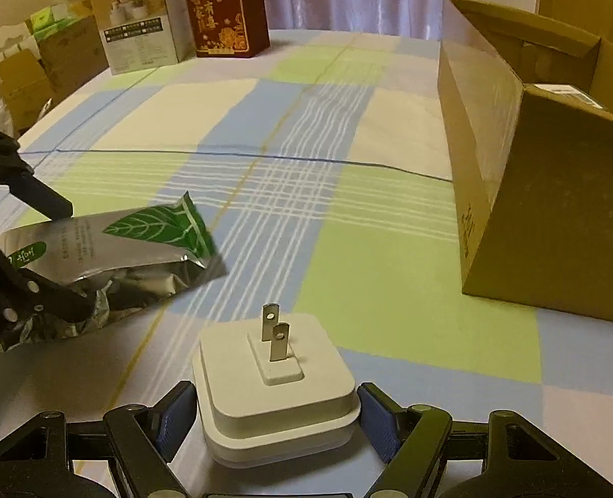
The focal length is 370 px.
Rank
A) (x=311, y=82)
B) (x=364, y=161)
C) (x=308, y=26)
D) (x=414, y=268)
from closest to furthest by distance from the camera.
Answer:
(x=414, y=268) < (x=364, y=161) < (x=311, y=82) < (x=308, y=26)

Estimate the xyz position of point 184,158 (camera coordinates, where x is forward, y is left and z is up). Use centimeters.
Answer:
(33.7, 11.1, 8.7)

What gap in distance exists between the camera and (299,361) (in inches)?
5.02

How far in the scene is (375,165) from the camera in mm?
312

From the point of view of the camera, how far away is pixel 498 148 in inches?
6.36

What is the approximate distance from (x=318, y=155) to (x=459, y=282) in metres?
0.165

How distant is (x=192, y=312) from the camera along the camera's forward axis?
21.3 cm

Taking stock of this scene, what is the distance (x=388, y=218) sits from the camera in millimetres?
264

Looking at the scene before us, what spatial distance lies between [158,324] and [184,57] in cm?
52.5

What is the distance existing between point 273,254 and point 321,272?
3.4 centimetres

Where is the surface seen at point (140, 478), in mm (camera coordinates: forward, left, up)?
(54, 29, -40)

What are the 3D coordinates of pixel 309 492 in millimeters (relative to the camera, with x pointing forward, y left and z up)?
(141, -3, -104)

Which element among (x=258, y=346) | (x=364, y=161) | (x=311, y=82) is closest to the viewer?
(x=258, y=346)

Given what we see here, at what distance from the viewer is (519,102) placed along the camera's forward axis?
0.426 ft

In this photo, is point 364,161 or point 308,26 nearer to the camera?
point 364,161

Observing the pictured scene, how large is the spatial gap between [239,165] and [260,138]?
0.153 ft

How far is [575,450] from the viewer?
14.0cm

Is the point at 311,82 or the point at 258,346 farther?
the point at 311,82

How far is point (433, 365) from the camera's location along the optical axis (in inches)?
7.21

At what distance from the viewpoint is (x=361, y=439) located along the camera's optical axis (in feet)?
0.517

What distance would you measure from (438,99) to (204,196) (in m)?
0.296

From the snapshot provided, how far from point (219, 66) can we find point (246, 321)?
0.496 meters

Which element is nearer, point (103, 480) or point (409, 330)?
point (103, 480)
